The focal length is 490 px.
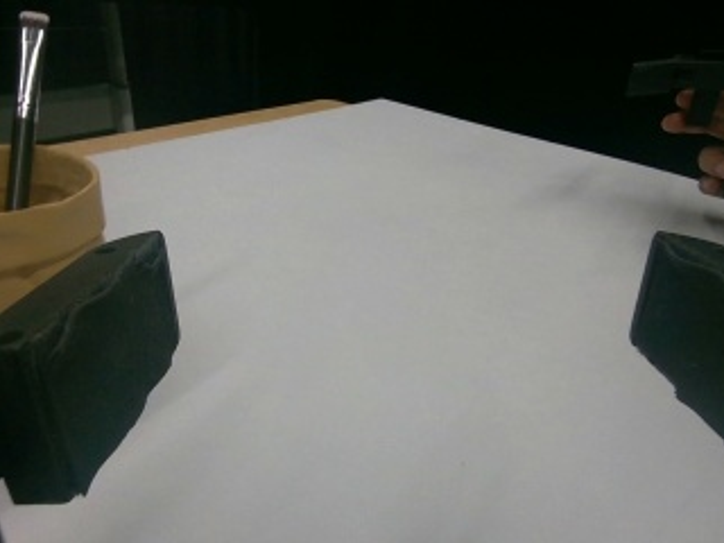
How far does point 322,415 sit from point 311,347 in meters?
0.04

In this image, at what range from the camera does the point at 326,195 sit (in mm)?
389

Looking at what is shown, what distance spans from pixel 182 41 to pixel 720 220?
90.16 inches

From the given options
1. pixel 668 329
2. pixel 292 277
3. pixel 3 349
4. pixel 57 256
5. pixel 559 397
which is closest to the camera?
pixel 3 349

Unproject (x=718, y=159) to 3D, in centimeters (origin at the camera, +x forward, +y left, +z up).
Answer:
(38.3, -28.3, 8.9)

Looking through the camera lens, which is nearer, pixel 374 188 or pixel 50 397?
pixel 50 397

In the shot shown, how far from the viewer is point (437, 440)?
193 mm

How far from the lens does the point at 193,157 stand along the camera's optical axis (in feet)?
1.40

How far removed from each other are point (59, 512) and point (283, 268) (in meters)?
0.17

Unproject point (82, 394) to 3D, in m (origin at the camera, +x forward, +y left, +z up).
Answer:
(0.066, 0.037, -0.016)

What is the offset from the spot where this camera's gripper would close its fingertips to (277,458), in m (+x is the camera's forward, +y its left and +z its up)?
(0.067, 0.042, -0.066)

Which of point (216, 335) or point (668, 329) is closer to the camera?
point (668, 329)

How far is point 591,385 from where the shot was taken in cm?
22.9

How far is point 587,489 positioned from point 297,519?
0.11 metres

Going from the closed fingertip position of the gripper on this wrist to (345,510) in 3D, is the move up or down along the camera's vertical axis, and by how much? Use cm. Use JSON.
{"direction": "down", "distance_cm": 7.8}

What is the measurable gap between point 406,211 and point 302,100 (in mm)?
1239

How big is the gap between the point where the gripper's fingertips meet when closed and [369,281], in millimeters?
177

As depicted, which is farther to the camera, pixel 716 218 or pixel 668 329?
pixel 716 218

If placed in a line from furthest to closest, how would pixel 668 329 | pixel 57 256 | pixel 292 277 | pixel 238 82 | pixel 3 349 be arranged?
pixel 238 82 > pixel 292 277 > pixel 57 256 > pixel 668 329 > pixel 3 349

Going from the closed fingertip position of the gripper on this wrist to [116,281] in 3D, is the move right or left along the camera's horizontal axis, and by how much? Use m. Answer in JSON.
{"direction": "left", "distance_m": 0.048}

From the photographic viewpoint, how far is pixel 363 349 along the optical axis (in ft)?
0.77

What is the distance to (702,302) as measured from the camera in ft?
0.25

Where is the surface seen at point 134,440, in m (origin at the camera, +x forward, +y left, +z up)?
(0.179, 0.083, -0.061)

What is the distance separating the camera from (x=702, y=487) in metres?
0.19

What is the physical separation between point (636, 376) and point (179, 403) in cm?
21.1

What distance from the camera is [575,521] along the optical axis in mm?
168

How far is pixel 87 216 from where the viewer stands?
0.17m
